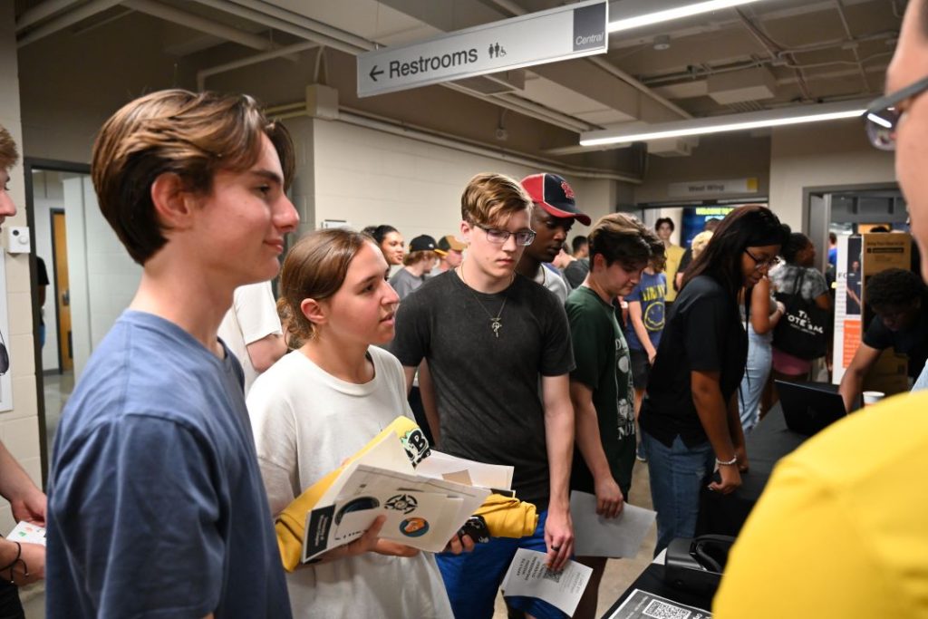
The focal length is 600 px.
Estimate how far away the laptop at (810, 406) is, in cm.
239.3
